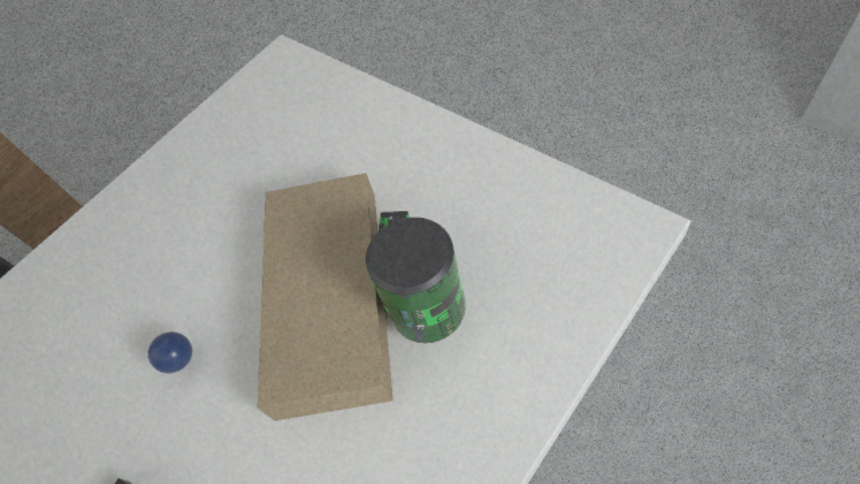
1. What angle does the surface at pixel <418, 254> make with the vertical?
90 deg
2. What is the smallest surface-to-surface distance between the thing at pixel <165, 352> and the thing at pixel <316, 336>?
8 centimeters
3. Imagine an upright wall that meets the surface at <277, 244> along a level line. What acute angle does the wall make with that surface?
90 deg
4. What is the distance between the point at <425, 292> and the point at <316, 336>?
12 centimeters
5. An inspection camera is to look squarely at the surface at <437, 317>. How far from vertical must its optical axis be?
90 deg
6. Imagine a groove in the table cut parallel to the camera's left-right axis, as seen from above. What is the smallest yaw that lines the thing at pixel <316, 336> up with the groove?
83 deg
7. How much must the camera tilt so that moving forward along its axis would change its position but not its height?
57 deg
